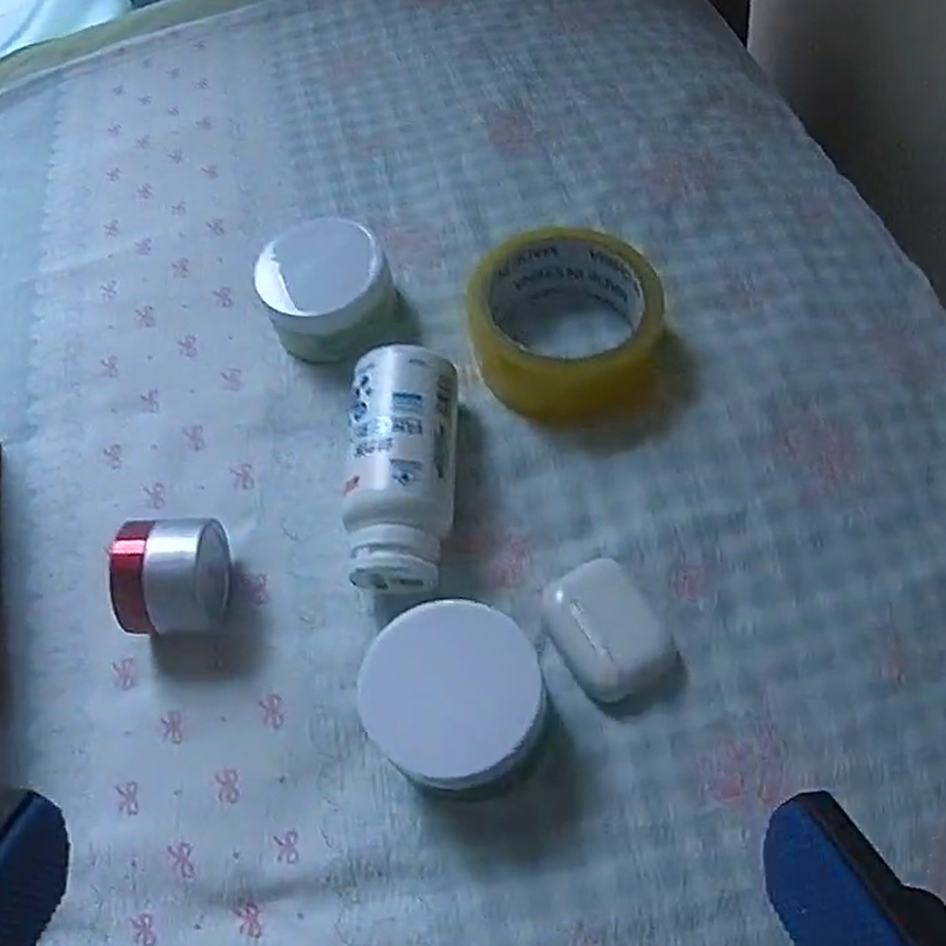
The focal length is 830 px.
Taking the top-left corner as the origin, which would have the maximum y pixel coordinate, the small white bottle @ <398, 486> or the yellow tape roll?
A: the yellow tape roll B: the small white bottle
B
If the camera image were flipped horizontally, on which side of the yellow tape roll would the small white bottle @ <398, 486> appear, left or right?
A: right B: left
A
If a robot used the yellow tape roll's position as its estimate of where the small white bottle @ <398, 486> is, which way would that estimate be off in the image, left or right?
A: right B: left
A
